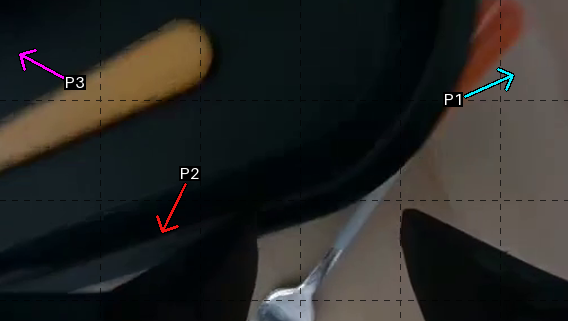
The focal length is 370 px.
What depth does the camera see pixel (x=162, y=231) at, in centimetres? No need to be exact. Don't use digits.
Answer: Thirteen centimetres
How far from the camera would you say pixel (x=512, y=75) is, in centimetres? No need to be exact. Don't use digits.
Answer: Twelve centimetres
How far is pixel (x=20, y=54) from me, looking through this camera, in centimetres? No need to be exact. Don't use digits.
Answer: Fourteen centimetres
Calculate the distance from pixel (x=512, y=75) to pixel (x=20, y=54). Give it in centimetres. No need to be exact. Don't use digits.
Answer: Eighteen centimetres
